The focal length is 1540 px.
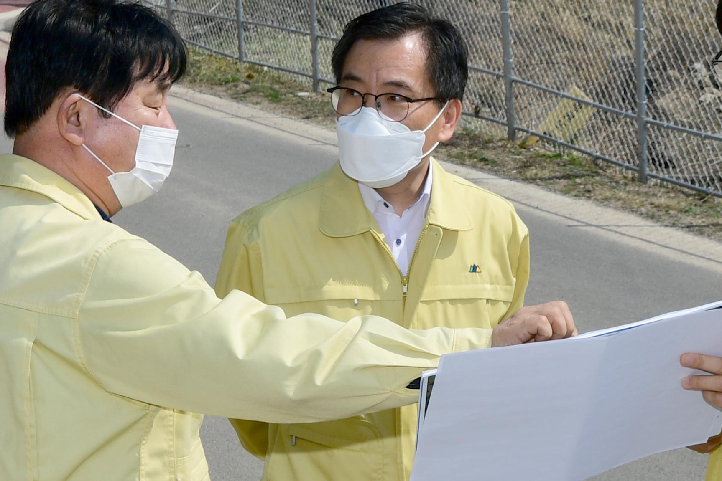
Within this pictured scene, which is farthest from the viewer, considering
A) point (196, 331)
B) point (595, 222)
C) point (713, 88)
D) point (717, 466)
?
point (713, 88)

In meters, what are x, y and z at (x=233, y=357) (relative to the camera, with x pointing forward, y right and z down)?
(2.10, -0.17, 0.16)

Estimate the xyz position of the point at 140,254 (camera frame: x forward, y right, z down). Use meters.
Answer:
(2.16, -0.30, 0.02)

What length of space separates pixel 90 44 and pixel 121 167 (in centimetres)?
19

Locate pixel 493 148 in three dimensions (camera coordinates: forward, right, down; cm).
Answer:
(1154, 100, -69)

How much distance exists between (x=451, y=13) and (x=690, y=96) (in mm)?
2448

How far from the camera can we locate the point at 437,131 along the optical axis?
3.04m

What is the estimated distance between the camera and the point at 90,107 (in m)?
2.31

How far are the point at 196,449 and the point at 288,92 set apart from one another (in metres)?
12.0

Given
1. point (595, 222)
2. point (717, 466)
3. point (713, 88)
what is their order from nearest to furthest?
1. point (717, 466)
2. point (595, 222)
3. point (713, 88)

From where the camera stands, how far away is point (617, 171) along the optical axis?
10616 millimetres

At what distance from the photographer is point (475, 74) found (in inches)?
528

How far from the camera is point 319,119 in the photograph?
12946mm

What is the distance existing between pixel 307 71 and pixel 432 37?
1175 centimetres

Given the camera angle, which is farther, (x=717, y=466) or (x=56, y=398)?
(x=717, y=466)

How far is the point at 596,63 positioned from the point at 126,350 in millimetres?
13773

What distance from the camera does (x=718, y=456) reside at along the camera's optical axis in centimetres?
267

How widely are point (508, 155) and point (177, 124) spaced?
3.08 m

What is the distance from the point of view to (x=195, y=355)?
210 centimetres

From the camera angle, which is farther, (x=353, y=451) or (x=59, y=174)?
(x=353, y=451)

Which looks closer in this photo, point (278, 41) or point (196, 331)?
point (196, 331)

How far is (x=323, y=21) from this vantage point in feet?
49.4

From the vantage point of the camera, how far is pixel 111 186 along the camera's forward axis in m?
2.37
